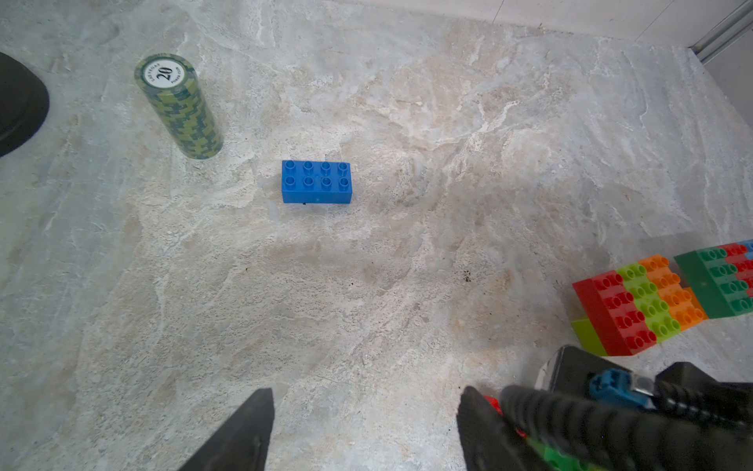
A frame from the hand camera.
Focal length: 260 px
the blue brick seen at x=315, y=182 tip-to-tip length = 60 mm
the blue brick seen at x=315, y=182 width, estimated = 35 mm
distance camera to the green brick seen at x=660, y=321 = 219 mm
